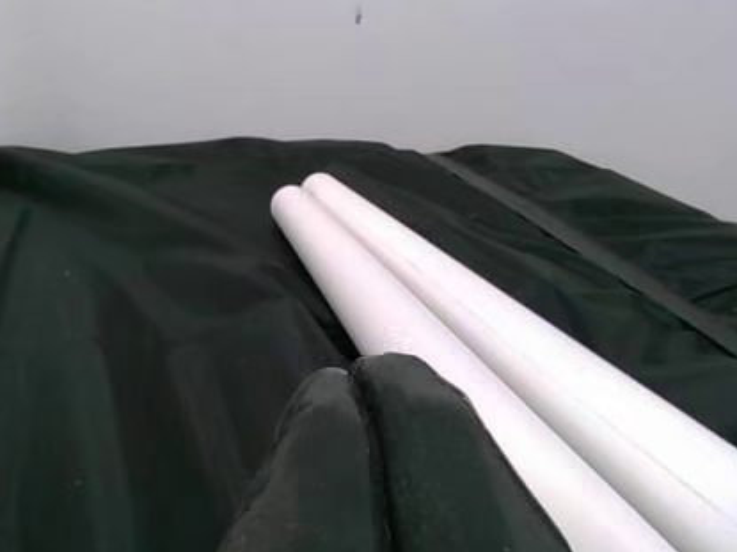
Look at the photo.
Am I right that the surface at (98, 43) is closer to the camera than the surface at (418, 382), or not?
no
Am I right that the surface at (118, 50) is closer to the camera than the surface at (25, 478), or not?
no
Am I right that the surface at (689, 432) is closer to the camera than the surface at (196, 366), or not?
yes
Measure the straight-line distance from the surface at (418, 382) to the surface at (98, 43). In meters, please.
0.516m
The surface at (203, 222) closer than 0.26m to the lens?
no
